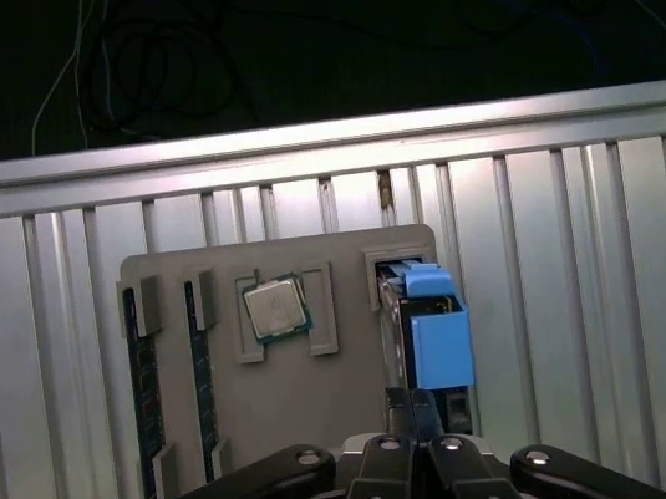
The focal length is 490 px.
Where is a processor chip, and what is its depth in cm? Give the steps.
Location: (274, 301)
Edges: (267, 281), (286, 335)
Size in pixels = √((286 - 267)² + (335 - 281)²) = 57 px
Physical size ≈ 3.6 cm
Depth = focal length × physical size / size in pixels = 490 × 3.6 / 57 = 30.9 cm
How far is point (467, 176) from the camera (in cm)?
33.7
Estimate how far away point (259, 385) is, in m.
0.321
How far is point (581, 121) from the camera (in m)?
0.340
